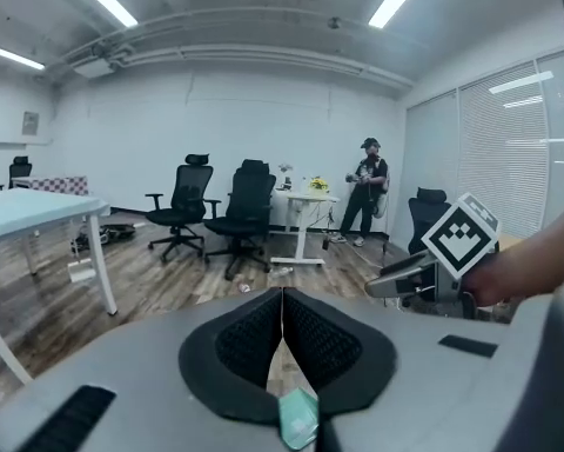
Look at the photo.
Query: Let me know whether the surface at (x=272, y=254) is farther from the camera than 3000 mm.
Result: no
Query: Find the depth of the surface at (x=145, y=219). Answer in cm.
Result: 265.7 cm
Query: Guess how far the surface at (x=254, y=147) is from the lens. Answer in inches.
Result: 103.1 in
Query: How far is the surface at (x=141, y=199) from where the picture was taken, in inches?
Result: 107.7 in
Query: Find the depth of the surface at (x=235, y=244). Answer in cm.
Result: 174.2 cm
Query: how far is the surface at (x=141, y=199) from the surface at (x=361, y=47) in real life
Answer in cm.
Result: 461.9 cm
